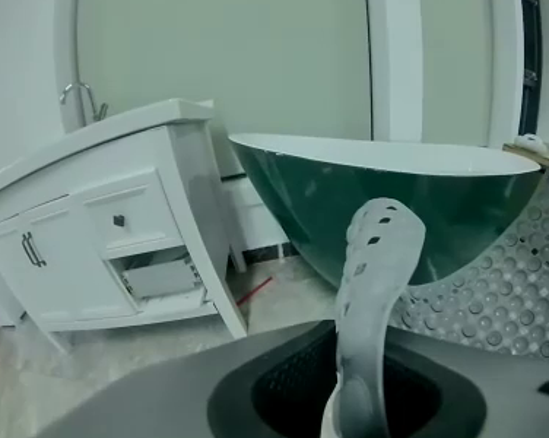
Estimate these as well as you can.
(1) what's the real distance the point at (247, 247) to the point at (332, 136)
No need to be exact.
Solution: The point at (247, 247) and the point at (332, 136) sit about 29 in from each other.
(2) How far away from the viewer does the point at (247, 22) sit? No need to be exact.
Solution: The depth at the point at (247, 22) is 35 in.
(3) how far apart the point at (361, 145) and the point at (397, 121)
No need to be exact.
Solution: The real-world distance between the point at (361, 145) and the point at (397, 121) is approximately 10 in.
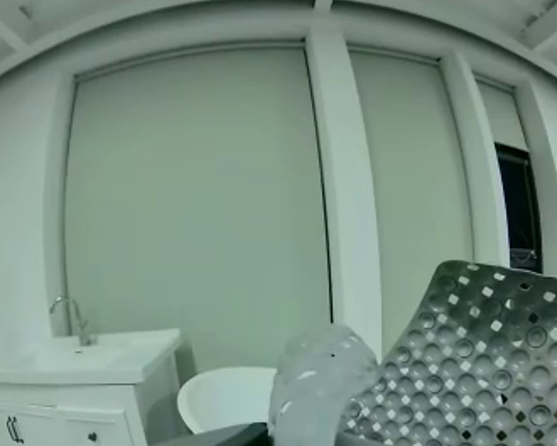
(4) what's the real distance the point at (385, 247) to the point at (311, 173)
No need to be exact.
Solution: The point at (385, 247) and the point at (311, 173) sit about 24 in from each other.
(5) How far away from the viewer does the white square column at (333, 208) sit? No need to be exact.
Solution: The depth at the white square column at (333, 208) is 54 in.
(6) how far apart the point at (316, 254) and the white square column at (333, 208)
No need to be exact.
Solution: The real-world distance between the point at (316, 254) and the white square column at (333, 208) is approximately 11 in.
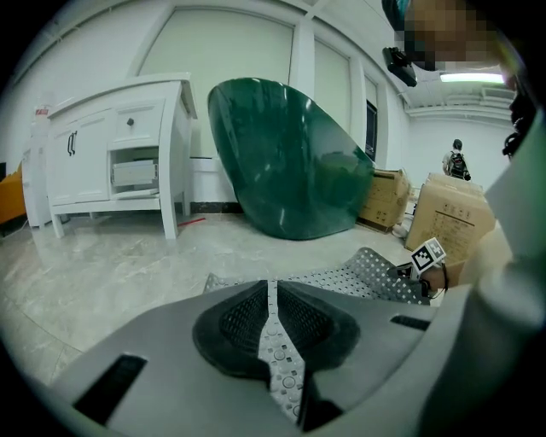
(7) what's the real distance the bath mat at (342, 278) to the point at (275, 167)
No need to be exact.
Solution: The bath mat at (342, 278) and the point at (275, 167) sit about 19 in from each other.
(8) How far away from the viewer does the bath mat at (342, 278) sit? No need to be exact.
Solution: The depth at the bath mat at (342, 278) is 16 in.
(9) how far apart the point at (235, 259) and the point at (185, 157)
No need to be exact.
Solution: The real-world distance between the point at (235, 259) and the point at (185, 157) is approximately 33 in.
